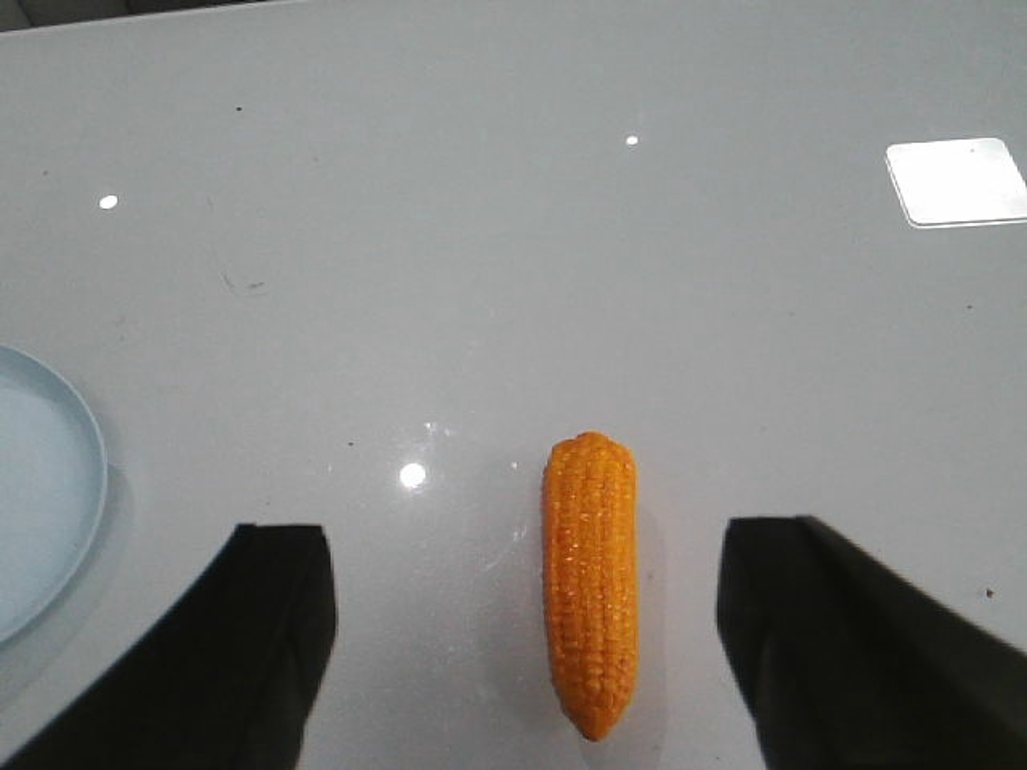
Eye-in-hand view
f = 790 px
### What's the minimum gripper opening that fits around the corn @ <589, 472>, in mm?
40 millimetres

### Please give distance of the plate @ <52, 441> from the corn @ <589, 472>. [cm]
33.2 centimetres

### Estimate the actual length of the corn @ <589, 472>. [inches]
5.3 inches

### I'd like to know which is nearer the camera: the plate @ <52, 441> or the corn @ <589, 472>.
the corn

